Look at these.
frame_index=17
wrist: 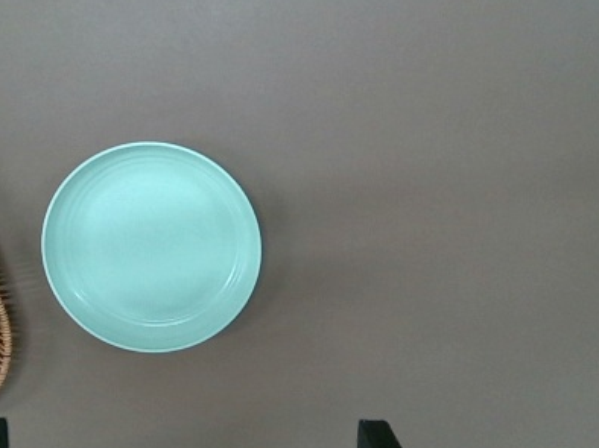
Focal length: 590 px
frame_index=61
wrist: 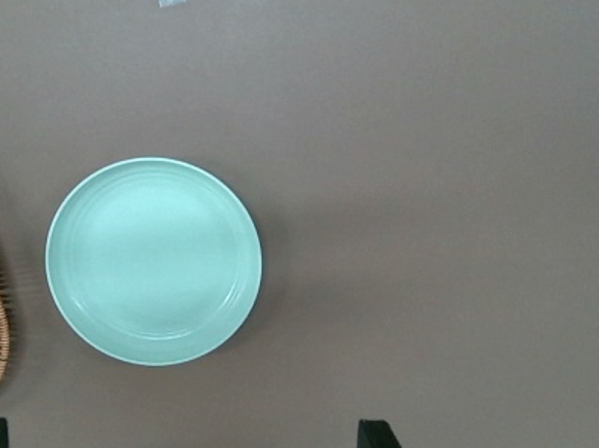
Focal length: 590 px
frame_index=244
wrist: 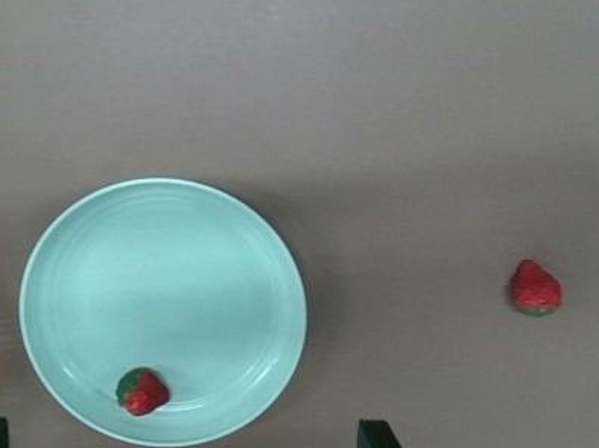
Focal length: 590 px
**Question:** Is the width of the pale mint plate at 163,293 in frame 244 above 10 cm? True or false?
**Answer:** true

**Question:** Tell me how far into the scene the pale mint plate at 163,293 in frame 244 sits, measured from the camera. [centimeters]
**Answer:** 42.4

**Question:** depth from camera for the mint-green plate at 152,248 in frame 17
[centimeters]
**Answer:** 55.2

